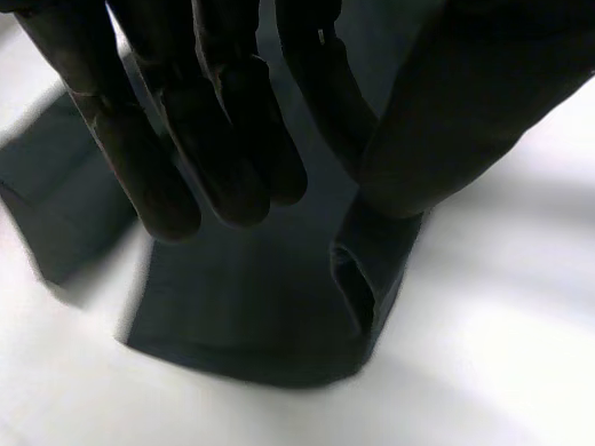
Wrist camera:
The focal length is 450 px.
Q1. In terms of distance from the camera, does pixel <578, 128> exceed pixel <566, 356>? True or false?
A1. true

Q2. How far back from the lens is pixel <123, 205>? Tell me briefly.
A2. Pixel <123, 205> appears at a camera distance of 34.3 cm.

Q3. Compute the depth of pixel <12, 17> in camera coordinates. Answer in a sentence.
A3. From where the picture was taken, pixel <12, 17> is about 71.4 cm away.

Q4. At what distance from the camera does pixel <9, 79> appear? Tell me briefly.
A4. The depth at pixel <9, 79> is 61.7 cm.

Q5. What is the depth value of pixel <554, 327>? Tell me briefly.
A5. The camera is separated from pixel <554, 327> by 21.7 cm.

